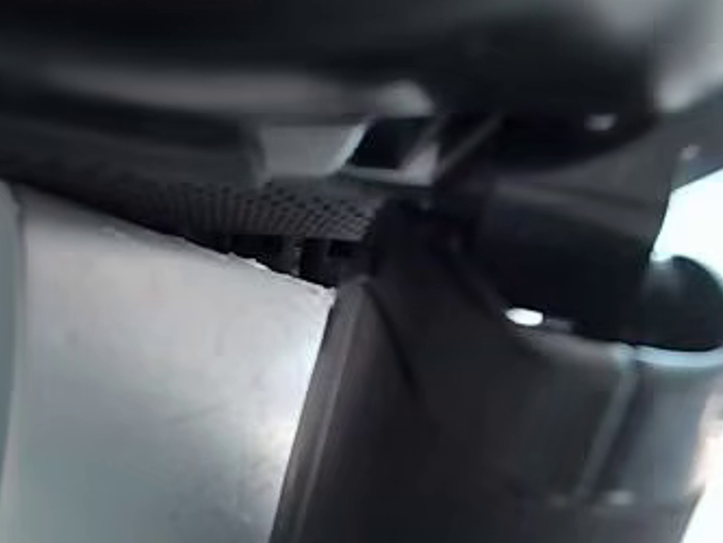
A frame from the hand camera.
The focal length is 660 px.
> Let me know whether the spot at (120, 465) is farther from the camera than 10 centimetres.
No
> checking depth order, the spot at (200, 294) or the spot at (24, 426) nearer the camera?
spot at (24, 426)
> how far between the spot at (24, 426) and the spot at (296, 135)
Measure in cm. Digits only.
4.6
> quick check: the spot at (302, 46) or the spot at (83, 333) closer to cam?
spot at (302, 46)
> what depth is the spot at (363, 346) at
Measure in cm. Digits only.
6.2
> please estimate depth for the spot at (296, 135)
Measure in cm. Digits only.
5.8
